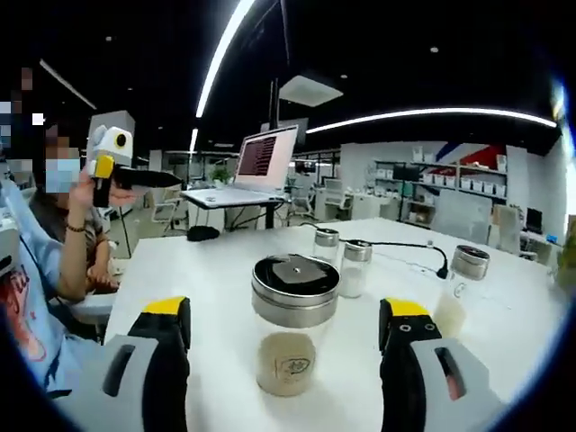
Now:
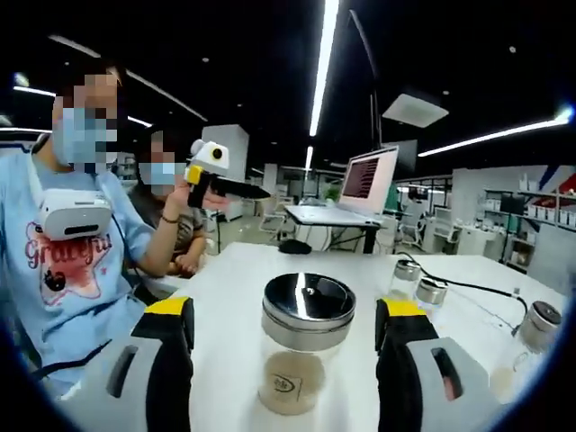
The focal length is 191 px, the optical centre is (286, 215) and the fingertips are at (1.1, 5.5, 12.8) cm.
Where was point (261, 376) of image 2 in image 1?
[257, 361]
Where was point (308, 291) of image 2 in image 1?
[296, 270]
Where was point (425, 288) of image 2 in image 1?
[352, 249]
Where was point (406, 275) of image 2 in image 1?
[327, 242]
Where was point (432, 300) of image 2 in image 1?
[361, 258]
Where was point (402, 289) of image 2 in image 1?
[326, 254]
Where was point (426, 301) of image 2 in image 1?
[355, 260]
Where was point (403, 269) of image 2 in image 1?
[323, 237]
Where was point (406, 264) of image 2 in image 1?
[324, 232]
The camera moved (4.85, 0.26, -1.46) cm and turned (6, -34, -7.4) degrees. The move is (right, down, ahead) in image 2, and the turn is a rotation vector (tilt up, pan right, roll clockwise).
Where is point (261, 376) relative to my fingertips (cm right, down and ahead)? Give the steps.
Same point in image 1: (257, 361)
Lens distortion: too large to triangulate
Depth ~ 13.8 cm
Right of the camera ~ -2.5 cm
Down from the camera ~ 16.1 cm
Offset = (right, down, depth) - fingertips = (-2.5, 16.1, 13.8) - (1.1, 5.5, 12.8) = (-3.6, 10.6, 1.0) cm
Would closing now pinch that exact spot? no
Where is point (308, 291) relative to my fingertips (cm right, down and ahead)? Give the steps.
Same point in image 1: (296, 270)
Lens distortion: small
With the camera's turn undone = (296, 270) rotated by (-6, 34, 7.4) degrees = (421, 319)
Parallax in x = 421 - 308 = 113 px
Pixels from centre = 421 - 286 = 135 px
Depth = (focal length * move right - pixels from centre * move ahead) / parallax = (191 * 4.85 - 135 * (-1.46)) / 113 = (926.35 - (-197.1)) / 113 = 1123.45 / 113 = 9.9 cm
Right of the camera ~ 1.3 cm
Down from the camera ~ 4.2 cm
Offset = (right, down, depth) - fingertips = (1.3, 4.2, 9.9) - (1.1, 5.5, 12.8) = (0.2, -1.3, -2.9) cm
Would closing now pinch that exact spot? maybe
